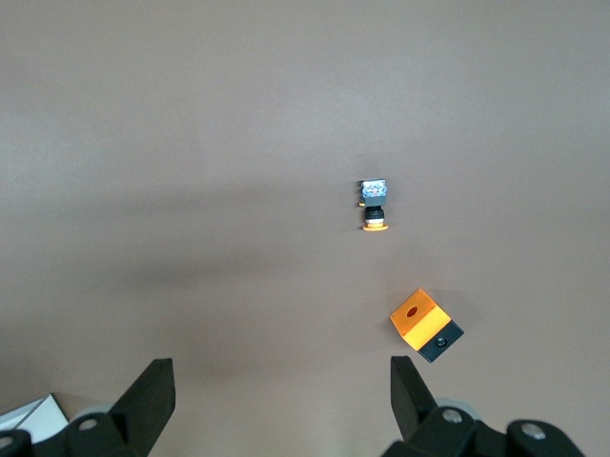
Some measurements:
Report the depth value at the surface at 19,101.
52.8 centimeters.
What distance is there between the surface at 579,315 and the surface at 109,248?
79.5 centimeters.
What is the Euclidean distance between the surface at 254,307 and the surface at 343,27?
44.8 centimeters.
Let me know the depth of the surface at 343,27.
52.5 centimeters.
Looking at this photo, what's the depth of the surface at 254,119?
54.6 centimeters.
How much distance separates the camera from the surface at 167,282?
59.2 centimeters.
